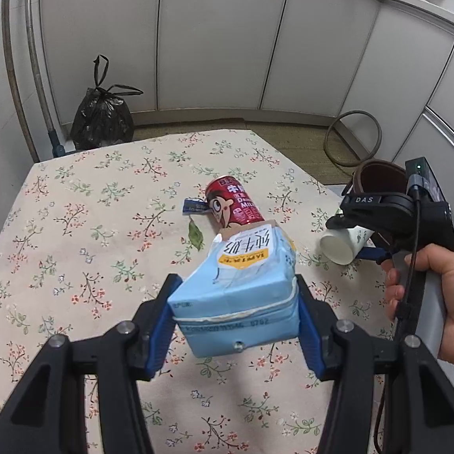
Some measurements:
Checking: how far is the light blue milk carton at pixel (239, 301) from my camera right now? No need to be exact. Say it as you would aloud. nine centimetres
What's the red can at pixel (232, 207)'s width? No need to be exact. Say it as you would aloud. five centimetres
What is the Euclidean distance between the light blue milk carton at pixel (239, 301) and the white paper cup at pixel (339, 246)? No need to be exact. Say it as you would aloud. twenty-four centimetres
In the actual world, the red can at pixel (232, 207) is how far from the tied black trash bag at pixel (102, 121)? No need to be exact. Say it as you would aloud. fifty-five centimetres
How far away from the viewer does the white paper cup at pixel (339, 246) sit? No need to be exact. Say it as you would aloud. twenty-eight centimetres
Nearer to camera: the tied black trash bag at pixel (102, 121), or the red can at pixel (232, 207)? the red can
